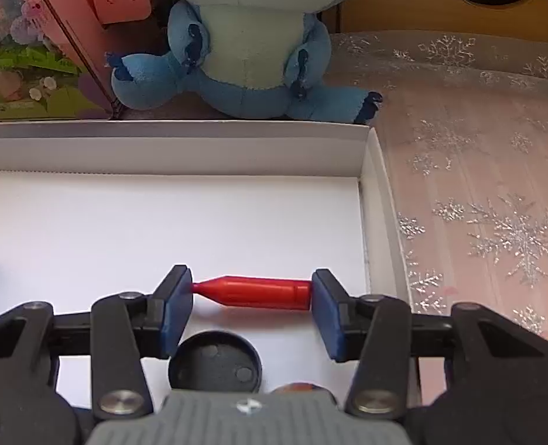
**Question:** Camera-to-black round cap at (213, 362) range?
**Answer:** Around 0.152m.

